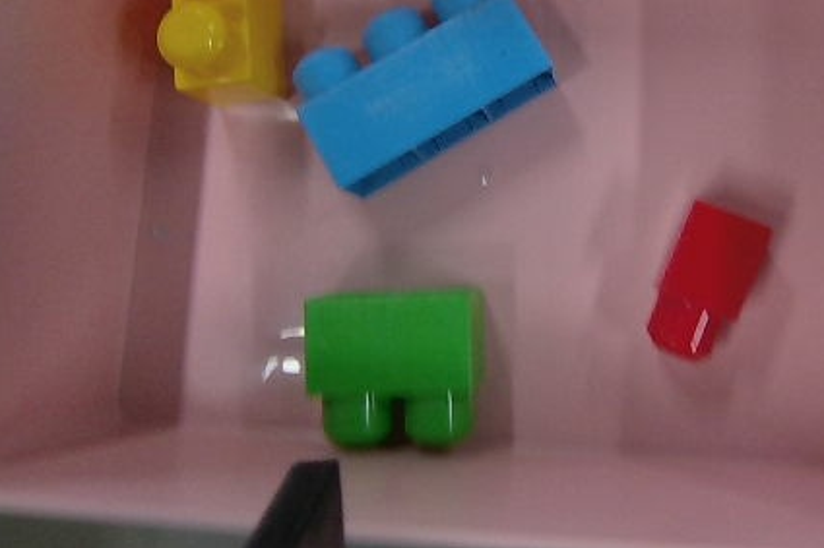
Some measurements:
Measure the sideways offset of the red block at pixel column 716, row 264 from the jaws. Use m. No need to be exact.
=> right by 0.06 m
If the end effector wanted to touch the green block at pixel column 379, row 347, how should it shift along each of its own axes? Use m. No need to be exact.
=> left by 0.08 m, down by 0.04 m and forward by 0.19 m
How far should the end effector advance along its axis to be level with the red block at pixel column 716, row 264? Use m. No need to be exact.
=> 0.21 m
